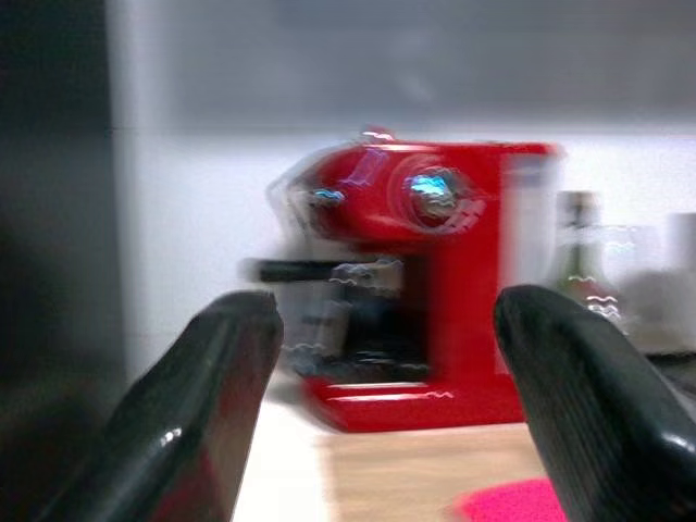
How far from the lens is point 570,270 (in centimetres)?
59.3

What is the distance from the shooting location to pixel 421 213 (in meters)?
0.422

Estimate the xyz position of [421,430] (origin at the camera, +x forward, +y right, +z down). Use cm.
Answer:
(43.6, 7.1, 16.5)

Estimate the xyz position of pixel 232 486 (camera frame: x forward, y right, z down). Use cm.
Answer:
(7.2, -1.9, 3.6)

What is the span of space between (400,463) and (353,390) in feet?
0.308

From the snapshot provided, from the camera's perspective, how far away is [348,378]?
0.462m

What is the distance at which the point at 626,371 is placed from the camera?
6.2 centimetres

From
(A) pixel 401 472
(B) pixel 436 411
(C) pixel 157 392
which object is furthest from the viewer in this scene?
(B) pixel 436 411

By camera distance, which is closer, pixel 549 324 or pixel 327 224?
pixel 549 324

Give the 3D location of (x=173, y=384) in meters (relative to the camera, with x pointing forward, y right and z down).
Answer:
(0.062, -0.025, 0.017)

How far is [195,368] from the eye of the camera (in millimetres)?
65

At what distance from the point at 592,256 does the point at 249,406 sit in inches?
23.53

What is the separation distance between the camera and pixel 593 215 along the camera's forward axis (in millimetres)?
665

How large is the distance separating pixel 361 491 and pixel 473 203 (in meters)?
0.268

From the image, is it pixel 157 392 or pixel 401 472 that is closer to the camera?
pixel 157 392

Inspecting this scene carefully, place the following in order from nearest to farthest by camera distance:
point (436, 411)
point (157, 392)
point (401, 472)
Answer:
point (157, 392)
point (401, 472)
point (436, 411)

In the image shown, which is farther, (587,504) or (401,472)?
(401,472)

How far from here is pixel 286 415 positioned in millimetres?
472

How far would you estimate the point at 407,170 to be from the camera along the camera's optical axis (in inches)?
16.62

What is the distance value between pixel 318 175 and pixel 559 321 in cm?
43.2

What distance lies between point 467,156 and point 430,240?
8.8cm

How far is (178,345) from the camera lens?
71 millimetres
